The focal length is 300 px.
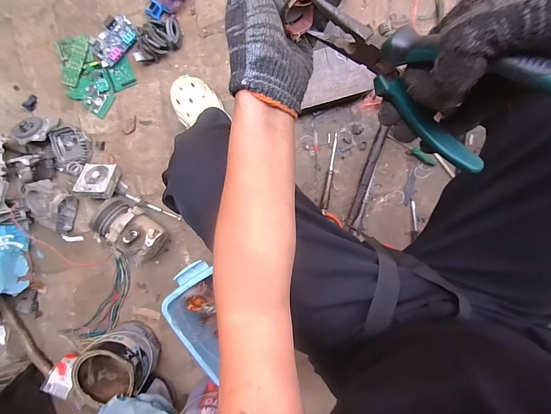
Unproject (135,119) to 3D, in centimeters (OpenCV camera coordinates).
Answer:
(-37.1, -23.0, 78.7)

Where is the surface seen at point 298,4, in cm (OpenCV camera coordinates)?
(1.8, -15.9, 23.3)

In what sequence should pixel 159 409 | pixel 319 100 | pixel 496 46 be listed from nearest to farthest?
pixel 496 46 < pixel 319 100 < pixel 159 409

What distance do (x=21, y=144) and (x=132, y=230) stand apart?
35.8 cm

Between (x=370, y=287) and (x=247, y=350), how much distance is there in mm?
216

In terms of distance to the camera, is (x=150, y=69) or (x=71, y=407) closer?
(x=150, y=69)

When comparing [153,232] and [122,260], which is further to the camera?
[122,260]

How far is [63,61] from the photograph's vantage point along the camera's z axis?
29.82 inches

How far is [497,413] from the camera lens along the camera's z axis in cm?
18.6

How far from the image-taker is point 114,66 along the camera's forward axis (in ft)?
2.481

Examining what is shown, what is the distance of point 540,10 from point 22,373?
4.165ft

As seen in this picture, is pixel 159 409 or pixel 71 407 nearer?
pixel 159 409

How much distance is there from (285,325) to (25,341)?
1.012 m

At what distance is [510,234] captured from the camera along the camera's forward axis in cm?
37.6

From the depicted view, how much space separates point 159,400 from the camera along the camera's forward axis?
79.4 cm

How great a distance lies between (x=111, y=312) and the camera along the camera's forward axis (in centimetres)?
89.1

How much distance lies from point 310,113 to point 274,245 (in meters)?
0.554

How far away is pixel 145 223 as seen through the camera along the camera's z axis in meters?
0.760

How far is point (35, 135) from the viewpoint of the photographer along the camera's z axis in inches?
29.56

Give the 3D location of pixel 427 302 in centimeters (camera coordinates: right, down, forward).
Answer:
(20.4, 12.8, 39.9)

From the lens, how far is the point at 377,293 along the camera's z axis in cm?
41.0

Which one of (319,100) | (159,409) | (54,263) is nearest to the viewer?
(319,100)

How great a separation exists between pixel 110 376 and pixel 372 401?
911mm
